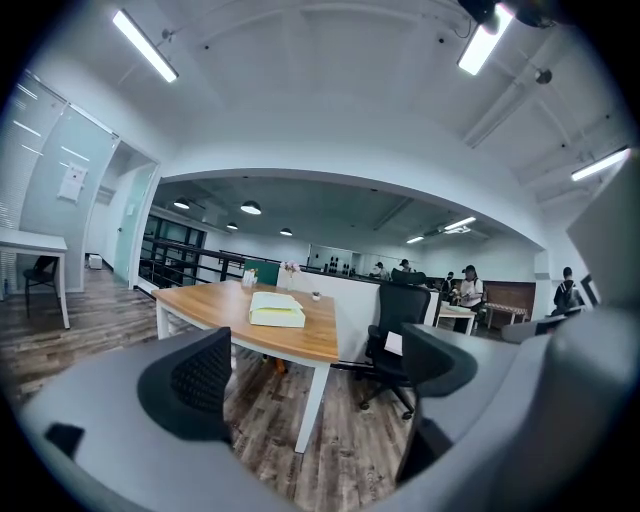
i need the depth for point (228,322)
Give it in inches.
~21.0 in
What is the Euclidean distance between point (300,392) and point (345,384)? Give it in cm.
~45.6 cm
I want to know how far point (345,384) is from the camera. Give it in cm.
~117.8 cm
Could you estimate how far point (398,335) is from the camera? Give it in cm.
~114.2 cm
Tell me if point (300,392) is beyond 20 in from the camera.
yes
